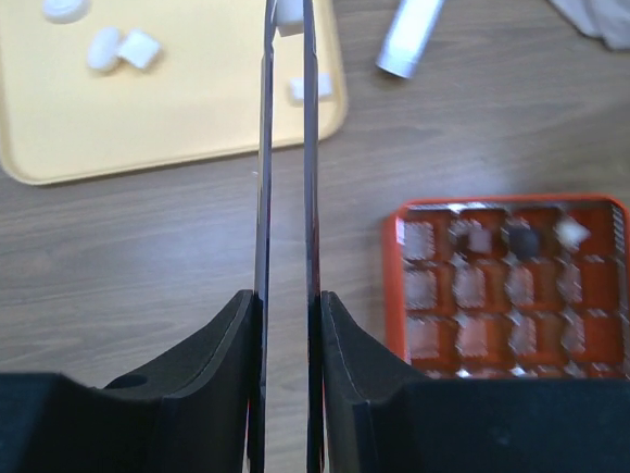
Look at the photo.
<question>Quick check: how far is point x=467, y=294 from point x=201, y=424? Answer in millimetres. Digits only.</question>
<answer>335</answer>
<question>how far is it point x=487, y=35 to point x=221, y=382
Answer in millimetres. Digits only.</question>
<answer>421</answer>
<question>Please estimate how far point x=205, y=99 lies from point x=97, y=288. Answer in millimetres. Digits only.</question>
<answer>194</answer>
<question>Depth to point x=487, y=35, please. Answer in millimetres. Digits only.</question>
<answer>398</answer>
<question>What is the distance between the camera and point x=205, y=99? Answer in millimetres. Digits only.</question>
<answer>383</answer>
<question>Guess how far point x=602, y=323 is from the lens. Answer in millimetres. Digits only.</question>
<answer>348</answer>
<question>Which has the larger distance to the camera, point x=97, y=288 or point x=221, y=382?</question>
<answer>point x=97, y=288</answer>
